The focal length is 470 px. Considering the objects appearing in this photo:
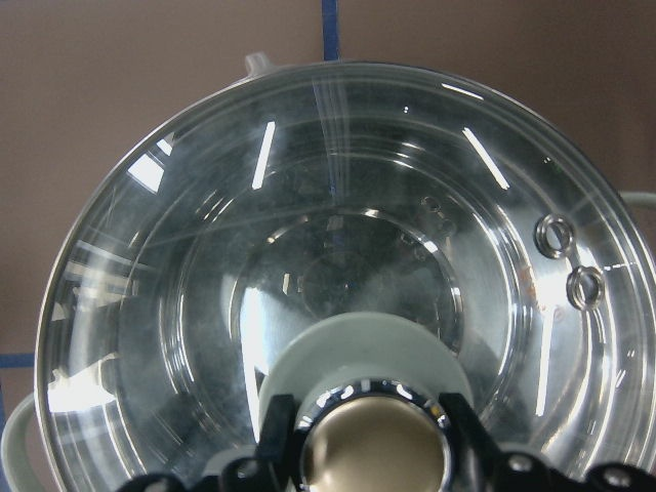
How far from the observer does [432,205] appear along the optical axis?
24.9 centimetres

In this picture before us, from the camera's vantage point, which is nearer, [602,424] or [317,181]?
[602,424]

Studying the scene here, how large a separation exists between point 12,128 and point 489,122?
0.953ft

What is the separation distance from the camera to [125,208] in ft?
0.611

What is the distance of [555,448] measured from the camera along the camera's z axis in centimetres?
21.1

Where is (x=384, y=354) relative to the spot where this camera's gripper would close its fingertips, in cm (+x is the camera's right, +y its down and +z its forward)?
(0.5, -2.4, -0.8)

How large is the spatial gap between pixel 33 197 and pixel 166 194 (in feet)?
0.536

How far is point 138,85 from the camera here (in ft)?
0.978

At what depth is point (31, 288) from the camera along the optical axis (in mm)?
309

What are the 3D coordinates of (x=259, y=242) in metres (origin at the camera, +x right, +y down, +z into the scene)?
(-0.040, 0.000, 0.254)

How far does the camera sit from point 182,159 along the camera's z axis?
0.631 feet

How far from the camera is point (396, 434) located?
12.8 centimetres

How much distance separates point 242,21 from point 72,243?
18.8cm

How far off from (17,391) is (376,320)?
28.6cm

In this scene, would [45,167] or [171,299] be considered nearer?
[171,299]

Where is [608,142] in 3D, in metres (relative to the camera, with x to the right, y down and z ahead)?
(0.177, -0.065, 0.306)

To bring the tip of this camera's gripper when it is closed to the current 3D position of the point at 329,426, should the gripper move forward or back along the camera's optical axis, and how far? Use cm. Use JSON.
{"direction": "back", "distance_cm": 3.1}

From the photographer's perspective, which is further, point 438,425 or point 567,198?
point 567,198

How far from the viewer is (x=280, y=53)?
29.8cm

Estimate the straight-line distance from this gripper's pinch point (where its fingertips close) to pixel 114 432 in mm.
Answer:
109

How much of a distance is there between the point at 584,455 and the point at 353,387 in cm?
13.0

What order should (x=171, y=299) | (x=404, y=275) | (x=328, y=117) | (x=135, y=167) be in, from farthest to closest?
(x=404, y=275)
(x=171, y=299)
(x=328, y=117)
(x=135, y=167)

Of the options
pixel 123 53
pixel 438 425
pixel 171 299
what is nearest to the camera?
pixel 438 425

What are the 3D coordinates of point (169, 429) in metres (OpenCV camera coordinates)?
(-0.076, 0.087, 0.220)

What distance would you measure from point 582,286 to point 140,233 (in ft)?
0.614

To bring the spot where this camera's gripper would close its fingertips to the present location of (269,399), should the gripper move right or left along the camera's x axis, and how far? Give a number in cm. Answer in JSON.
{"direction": "left", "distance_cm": 3.2}

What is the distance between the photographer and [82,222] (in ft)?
0.575
